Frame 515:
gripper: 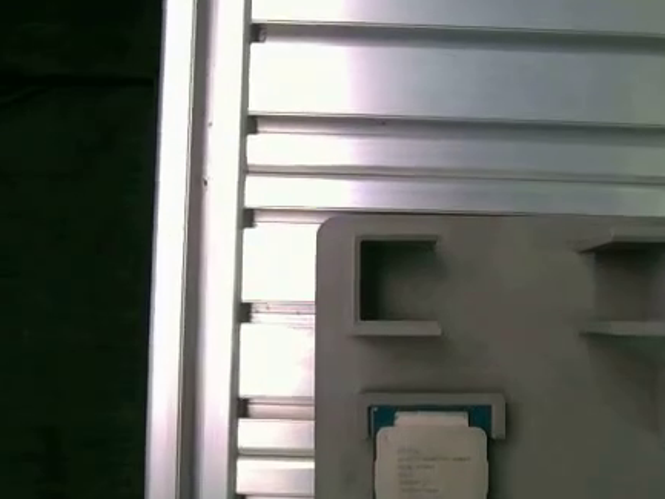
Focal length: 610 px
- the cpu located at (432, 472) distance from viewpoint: 225 millimetres
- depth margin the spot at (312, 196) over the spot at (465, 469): 38 millimetres
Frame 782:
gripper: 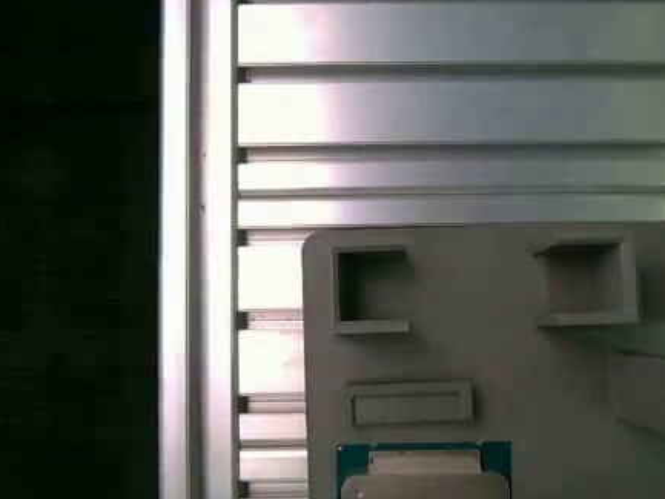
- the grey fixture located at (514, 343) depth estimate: 275 millimetres
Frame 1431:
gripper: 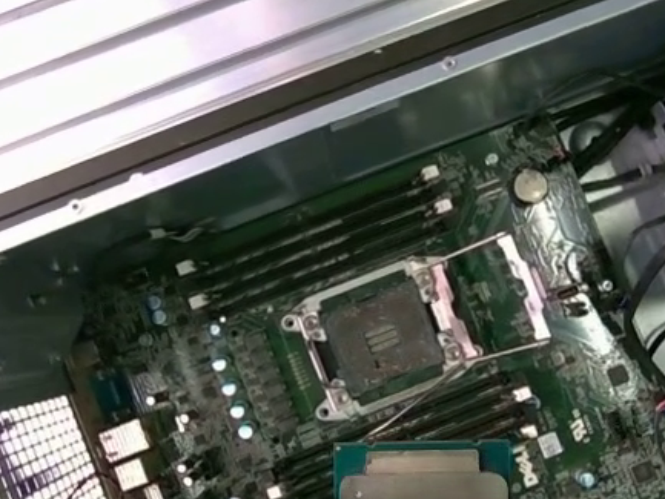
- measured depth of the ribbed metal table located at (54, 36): 406 millimetres
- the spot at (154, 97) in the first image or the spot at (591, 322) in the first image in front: the spot at (591, 322) in the first image
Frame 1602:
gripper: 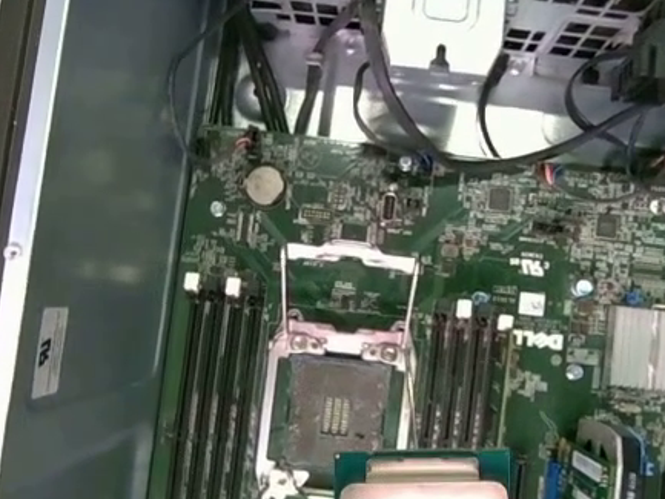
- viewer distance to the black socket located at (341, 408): 308 millimetres
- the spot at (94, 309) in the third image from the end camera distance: 1160 millimetres
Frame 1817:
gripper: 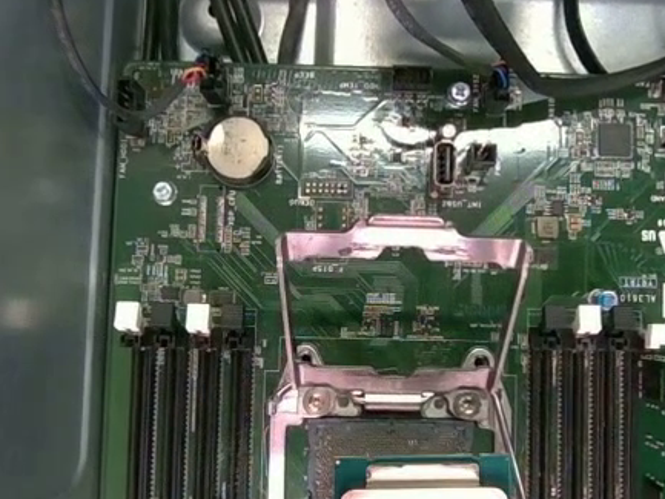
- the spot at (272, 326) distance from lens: 196 millimetres
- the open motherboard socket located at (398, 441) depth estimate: 184 millimetres
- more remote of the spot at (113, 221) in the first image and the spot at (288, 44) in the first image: the spot at (113, 221) in the first image
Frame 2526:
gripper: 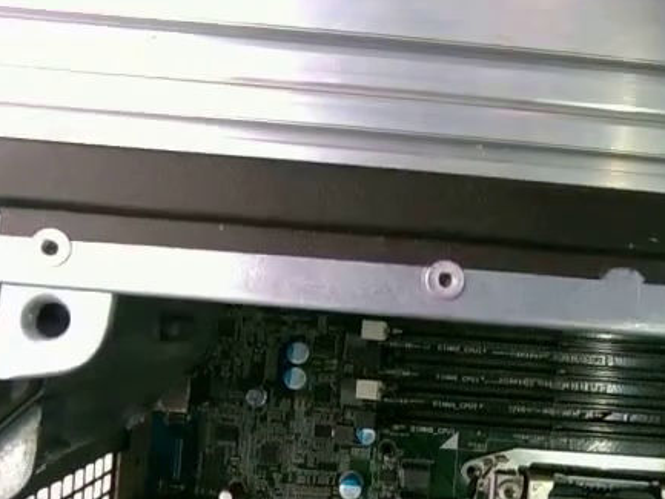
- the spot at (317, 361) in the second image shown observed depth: 282 millimetres
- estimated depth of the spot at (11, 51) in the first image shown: 1190 millimetres
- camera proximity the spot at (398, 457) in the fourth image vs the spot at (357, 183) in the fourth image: the spot at (398, 457) in the fourth image
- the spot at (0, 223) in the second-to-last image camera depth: 149 millimetres
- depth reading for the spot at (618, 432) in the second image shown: 267 millimetres
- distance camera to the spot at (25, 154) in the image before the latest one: 160 millimetres
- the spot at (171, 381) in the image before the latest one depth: 193 millimetres
